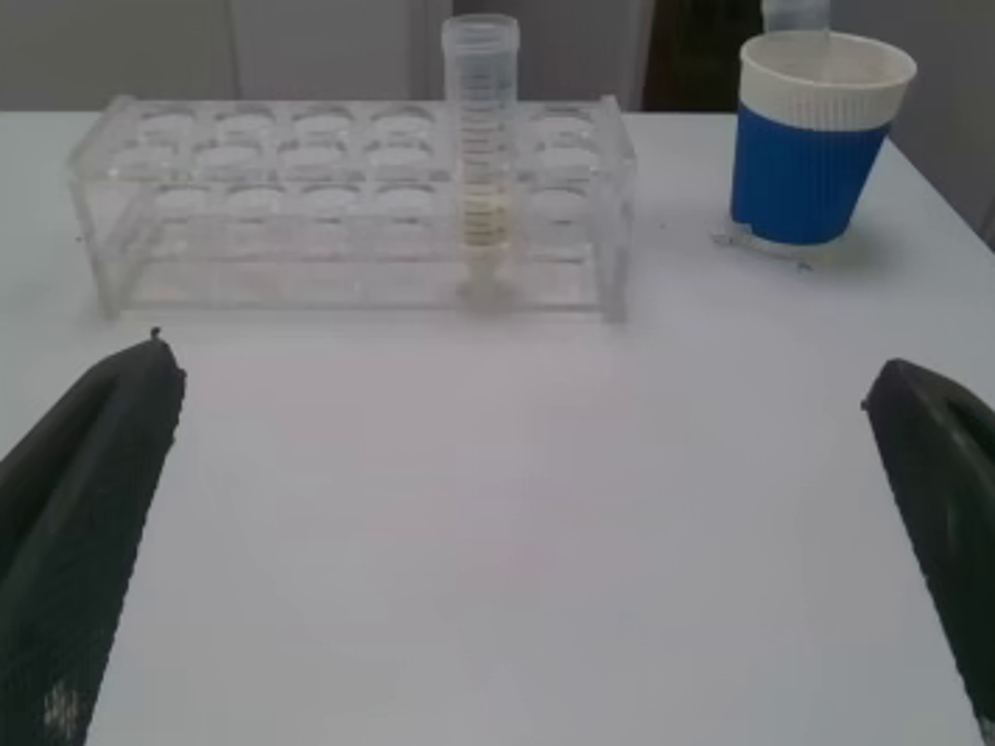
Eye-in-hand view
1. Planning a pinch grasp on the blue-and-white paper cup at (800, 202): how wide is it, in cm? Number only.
6.2
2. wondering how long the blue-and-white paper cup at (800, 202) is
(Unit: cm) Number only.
10.1
